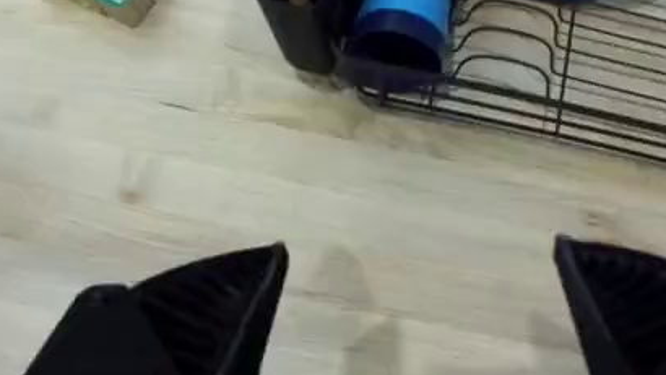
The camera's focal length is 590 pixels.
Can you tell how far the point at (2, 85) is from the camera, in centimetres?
Around 54.2 cm
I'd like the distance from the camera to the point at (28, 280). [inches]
Around 19.1 in
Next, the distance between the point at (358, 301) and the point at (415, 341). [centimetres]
Around 5.4 cm
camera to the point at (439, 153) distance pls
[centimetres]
Around 49.5 cm
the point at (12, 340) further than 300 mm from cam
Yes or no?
Yes
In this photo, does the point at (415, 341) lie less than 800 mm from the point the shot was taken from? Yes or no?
Yes
